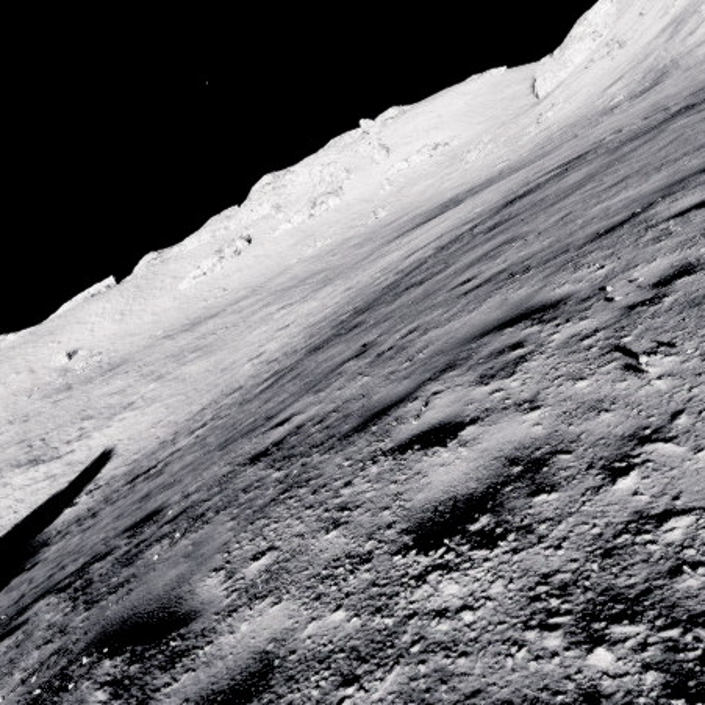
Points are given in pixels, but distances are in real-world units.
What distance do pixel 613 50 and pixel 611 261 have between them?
60679 mm

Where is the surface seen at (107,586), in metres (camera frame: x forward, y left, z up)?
(5.10, 2.45, -2.32)

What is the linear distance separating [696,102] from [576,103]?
39.9m

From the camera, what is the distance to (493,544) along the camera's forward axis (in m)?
2.43

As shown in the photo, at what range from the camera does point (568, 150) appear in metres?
25.4

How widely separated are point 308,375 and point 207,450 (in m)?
2.83

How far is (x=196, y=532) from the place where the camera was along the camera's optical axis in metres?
4.95

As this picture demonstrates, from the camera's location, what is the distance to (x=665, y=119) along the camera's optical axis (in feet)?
51.5

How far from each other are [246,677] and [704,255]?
4365mm

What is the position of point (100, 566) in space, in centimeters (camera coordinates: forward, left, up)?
(623, 308, -259)

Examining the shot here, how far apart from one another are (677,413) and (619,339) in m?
1.08

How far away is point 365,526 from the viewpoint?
3.16 meters

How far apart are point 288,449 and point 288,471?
36.7 inches

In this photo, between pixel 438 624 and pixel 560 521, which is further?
pixel 560 521

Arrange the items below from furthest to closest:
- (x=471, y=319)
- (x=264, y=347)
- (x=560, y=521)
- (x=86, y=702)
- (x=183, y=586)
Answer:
1. (x=264, y=347)
2. (x=471, y=319)
3. (x=183, y=586)
4. (x=86, y=702)
5. (x=560, y=521)

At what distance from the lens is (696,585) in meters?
1.75

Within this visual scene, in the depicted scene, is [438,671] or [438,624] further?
[438,624]

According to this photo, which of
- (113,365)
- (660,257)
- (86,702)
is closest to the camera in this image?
(86,702)

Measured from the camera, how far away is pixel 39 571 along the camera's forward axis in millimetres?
11538

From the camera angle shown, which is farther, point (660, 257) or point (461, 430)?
point (660, 257)

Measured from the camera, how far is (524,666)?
5.93 ft

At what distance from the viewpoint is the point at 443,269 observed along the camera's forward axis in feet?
42.0

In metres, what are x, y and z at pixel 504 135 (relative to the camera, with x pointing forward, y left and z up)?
(57.05, -17.62, 25.40)
